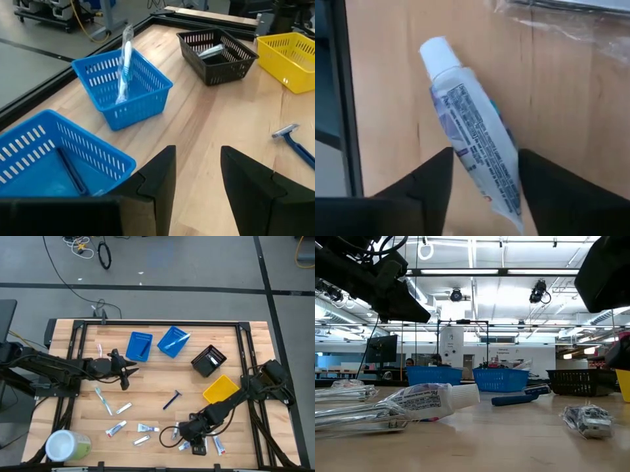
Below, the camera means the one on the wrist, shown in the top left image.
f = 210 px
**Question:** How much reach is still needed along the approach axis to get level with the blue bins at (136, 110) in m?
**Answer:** 0.198 m.

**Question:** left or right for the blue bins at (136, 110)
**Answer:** Left.

